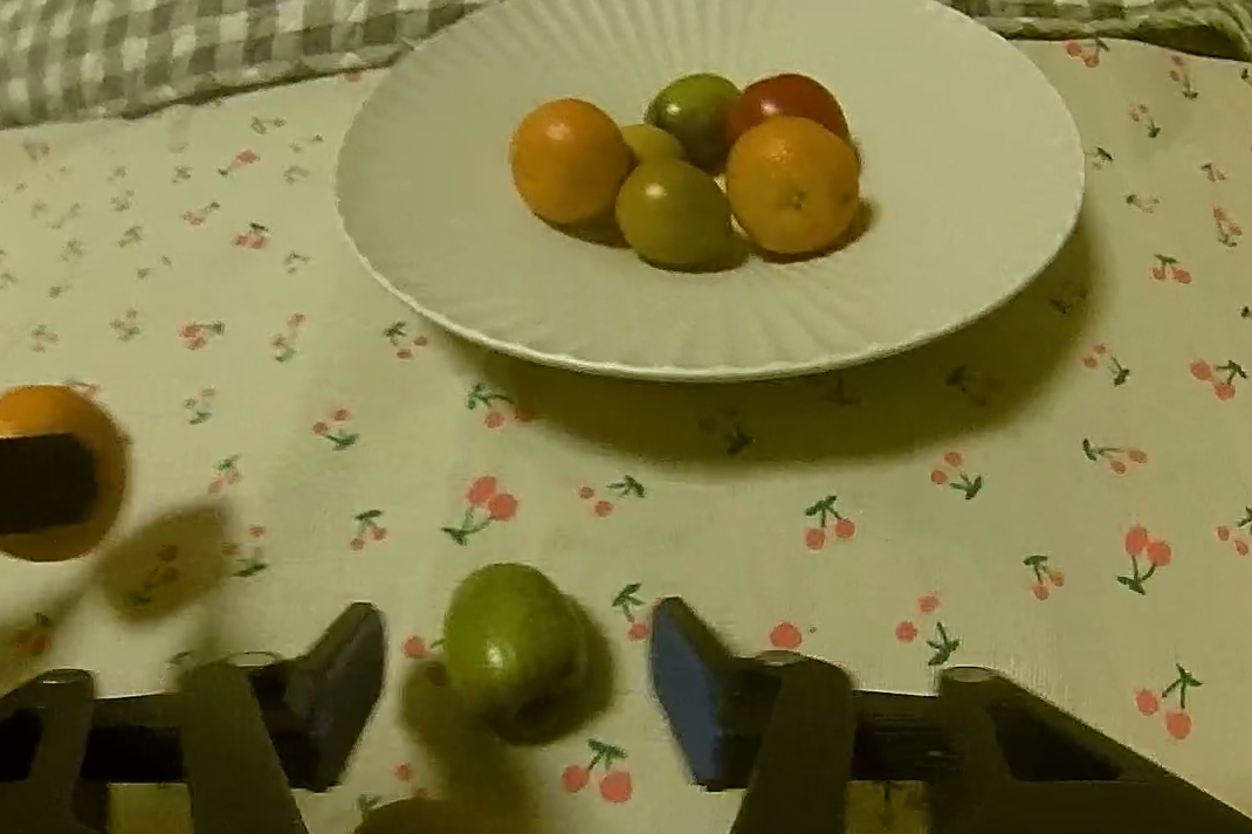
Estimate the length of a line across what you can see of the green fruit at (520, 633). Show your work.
Actual size ≈ 2.6 cm
Edges: (448, 682), (568, 601)
Apparent size = √((568 − 448)² + (682 − 601)²) = 145 px
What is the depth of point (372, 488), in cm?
20.7
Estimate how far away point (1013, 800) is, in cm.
6.1
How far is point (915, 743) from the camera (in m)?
0.08
